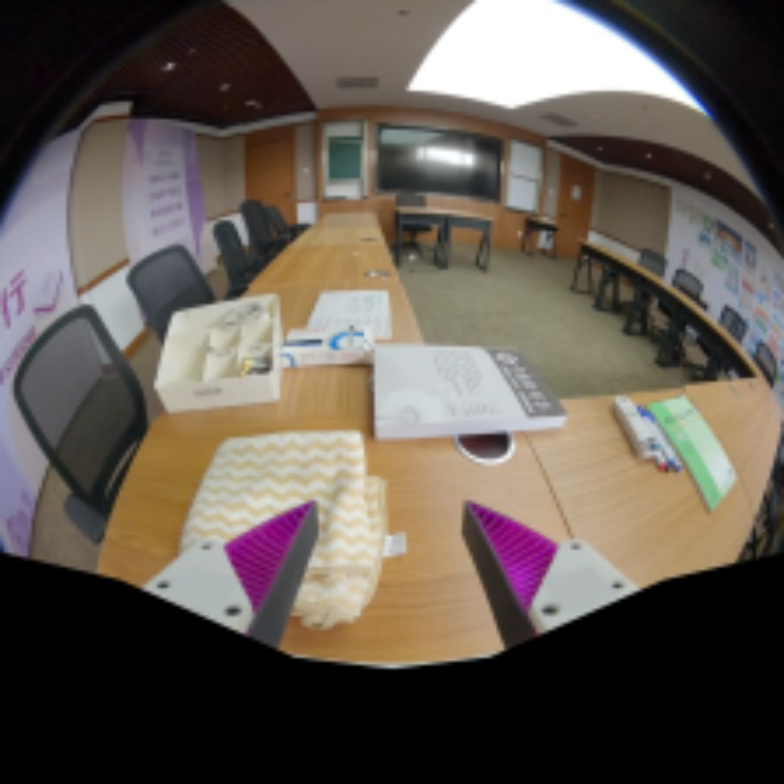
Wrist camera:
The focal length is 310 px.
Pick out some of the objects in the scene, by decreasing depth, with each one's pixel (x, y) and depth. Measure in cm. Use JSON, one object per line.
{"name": "wooden door", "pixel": [575, 180], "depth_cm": 438.2}
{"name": "large black screen", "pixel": [411, 159], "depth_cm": 416.4}
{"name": "green chalkboard", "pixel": [344, 152], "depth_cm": 400.1}
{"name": "wooden door", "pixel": [267, 162], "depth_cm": 392.9}
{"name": "black mesh office chair", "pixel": [285, 232], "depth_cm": 250.8}
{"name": "black mesh office chair", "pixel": [264, 243], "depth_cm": 204.0}
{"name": "black mesh office chair", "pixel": [232, 250], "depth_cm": 151.0}
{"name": "black mesh office chair", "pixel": [166, 281], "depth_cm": 97.3}
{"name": "white paper sheet", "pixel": [334, 309], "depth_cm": 70.0}
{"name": "white storage box", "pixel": [204, 351], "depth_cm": 47.3}
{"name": "thick white book", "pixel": [418, 390], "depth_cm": 44.4}
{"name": "yellow white chevron cloth", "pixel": [250, 481], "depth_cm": 26.5}

